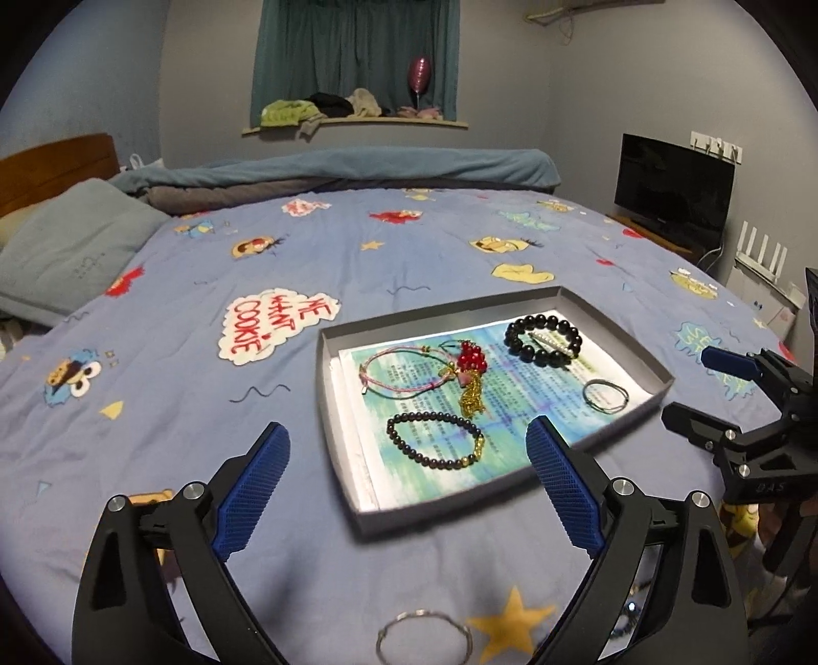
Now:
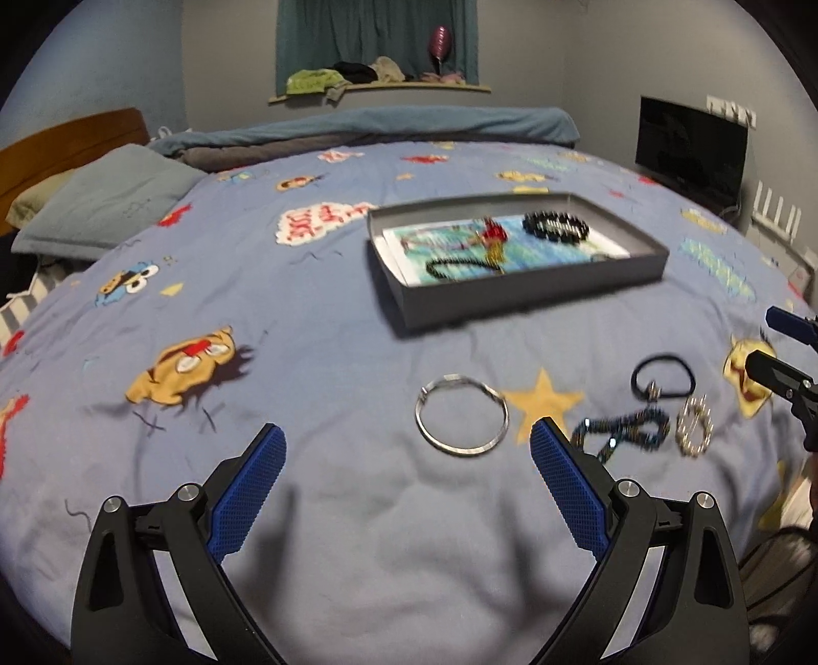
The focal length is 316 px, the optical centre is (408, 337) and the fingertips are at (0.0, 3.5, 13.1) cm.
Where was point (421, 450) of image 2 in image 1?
out of view
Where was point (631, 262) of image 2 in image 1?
[632, 413]
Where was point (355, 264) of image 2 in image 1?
[304, 409]
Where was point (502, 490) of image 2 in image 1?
out of view
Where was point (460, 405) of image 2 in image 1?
[422, 637]
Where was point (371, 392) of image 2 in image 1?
[324, 621]
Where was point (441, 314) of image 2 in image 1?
[403, 524]
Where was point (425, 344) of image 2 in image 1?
[385, 555]
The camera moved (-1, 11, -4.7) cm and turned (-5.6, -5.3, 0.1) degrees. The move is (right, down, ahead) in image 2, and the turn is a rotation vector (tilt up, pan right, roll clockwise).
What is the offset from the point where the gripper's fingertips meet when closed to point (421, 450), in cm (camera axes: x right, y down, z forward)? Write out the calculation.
Same point in image 1: out of view, so can't triangulate
Depth ≈ 15.2 cm
Right of the camera ≈ 0.6 cm
Down from the camera ≈ 5.7 cm
Offset = (right, down, depth) - fingertips = (0.6, 5.7, 15.2) - (0.0, 3.5, 13.1) = (0.6, 2.2, 2.1) cm
Between the fingers? no
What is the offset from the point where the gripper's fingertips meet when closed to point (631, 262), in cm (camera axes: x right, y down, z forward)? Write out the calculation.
Same point in image 1: (632, 413)
Lens distortion: too large to triangulate
Depth ≈ 23.0 cm
Right of the camera ≈ 20.3 cm
Down from the camera ≈ -6.9 cm
Offset = (right, down, depth) - fingertips = (20.3, -6.9, 23.0) - (0.0, 3.5, 13.1) = (20.3, -10.4, 9.9) cm
Between the fingers? no
